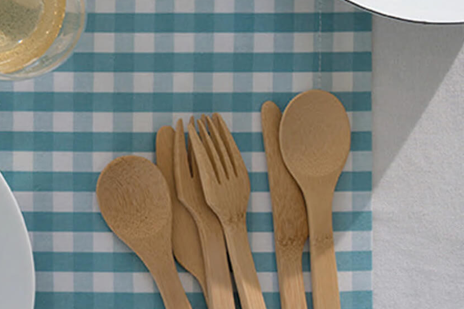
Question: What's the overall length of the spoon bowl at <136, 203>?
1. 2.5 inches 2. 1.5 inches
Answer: 1

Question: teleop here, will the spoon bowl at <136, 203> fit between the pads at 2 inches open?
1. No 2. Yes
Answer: 2

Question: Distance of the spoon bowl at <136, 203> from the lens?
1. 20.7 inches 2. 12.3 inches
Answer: 1

